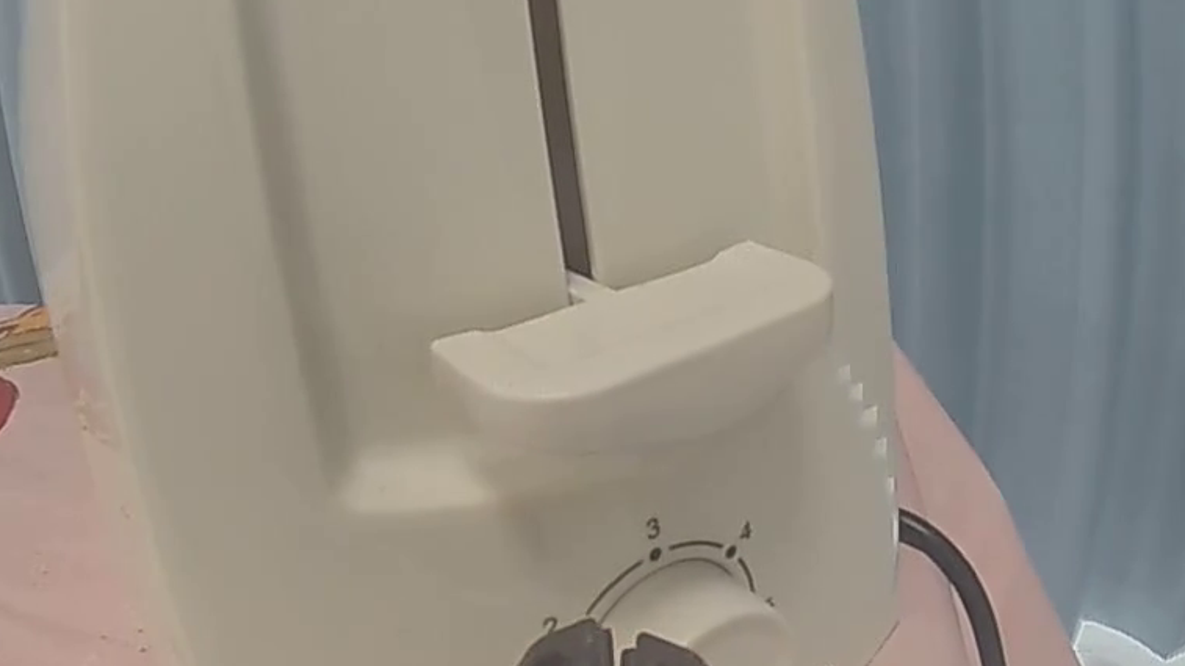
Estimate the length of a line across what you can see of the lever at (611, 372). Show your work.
Actual span ~ 4.5 cm
Endpoints: (464, 428), (832, 290)
Span in pixels = sqrt((832 - 464)**2 + (428 - 290)**2) = 393 px
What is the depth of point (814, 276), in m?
0.100
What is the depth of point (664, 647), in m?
0.083
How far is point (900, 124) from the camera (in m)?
0.852
